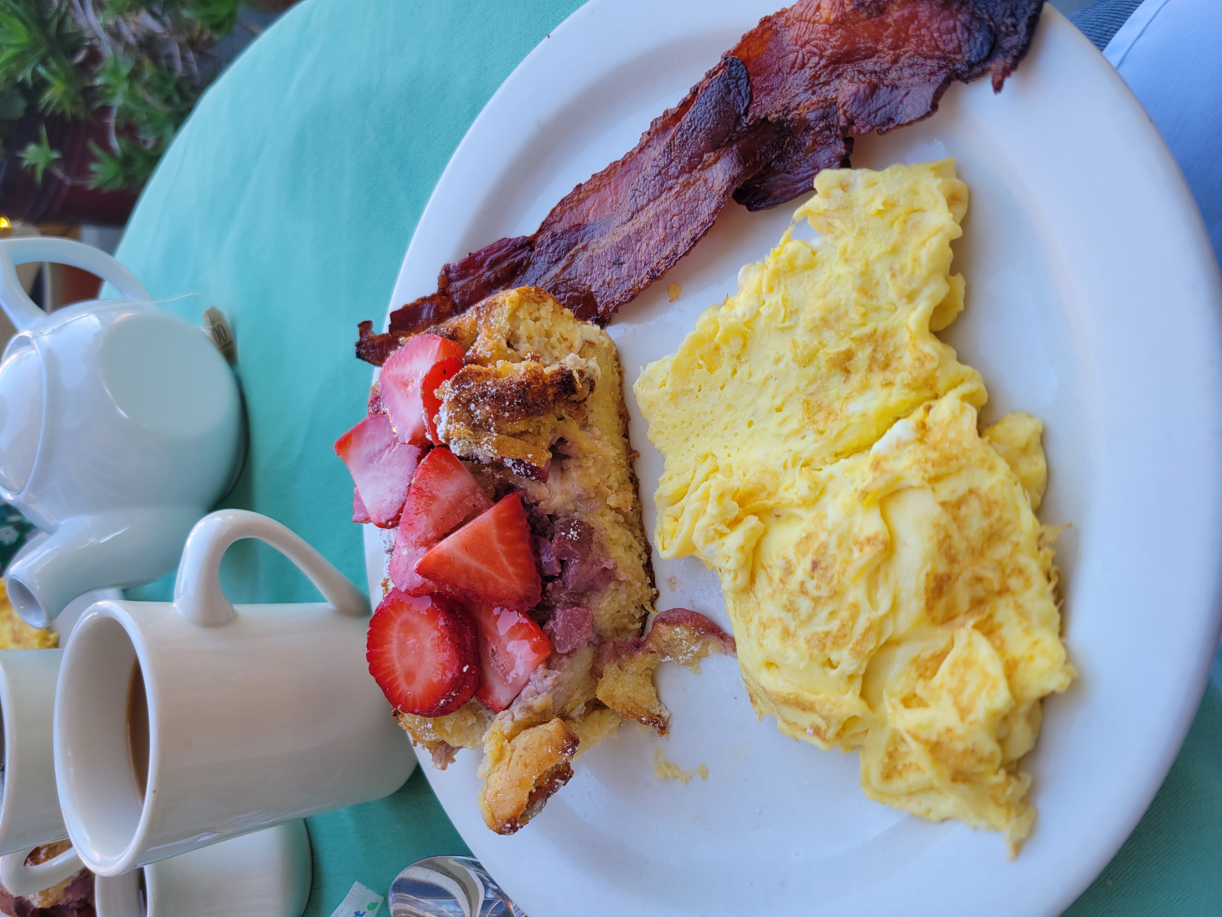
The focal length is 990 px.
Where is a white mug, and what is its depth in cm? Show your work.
Position in the image: (216, 708)
Edge pixels: (59, 789), (367, 624)
Span in pixels = √((367 − 59)² + (789 − 624)²) = 349 px
Actual span ≈ 9.8 cm
Depth = focal length × actual span ÷ span in pixels = 990 × 9.8 ÷ 349 = 27.8 cm
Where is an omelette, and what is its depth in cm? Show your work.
Position in the image: (869, 503)
Edge pixels: (815, 180), (947, 816)
Span in pixels = √((947 − 815)² + (816 − 180)²) = 650 px
Actual span ≈ 15.7 cm
Depth = focal length × actual span ÷ span in pixels = 990 × 15.7 ÷ 650 = 23.9 cm
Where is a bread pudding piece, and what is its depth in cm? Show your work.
Position in the image: (512, 548)
Edge pixels: (486, 302), (538, 808)
Span in pixels = √((538 − 486)² + (808 − 302)²) = 509 px
Actual span ≈ 14.7 cm
Depth = focal length × actual span ÷ span in pixels = 990 × 14.7 ÷ 509 = 28.6 cm
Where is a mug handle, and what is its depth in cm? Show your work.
Position in the image: (218, 542)
Edge pixels: (181, 564), (367, 598)
Span in pixels = √((367 − 181)² + (598 − 564)²) = 189 px
Actual span ≈ 5.3 cm
Depth = focal length × actual span ÷ span in pixels = 990 × 5.3 ÷ 189 = 27.8 cm
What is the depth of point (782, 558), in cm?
25.0
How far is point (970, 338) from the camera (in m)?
0.242
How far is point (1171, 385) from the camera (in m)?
0.208
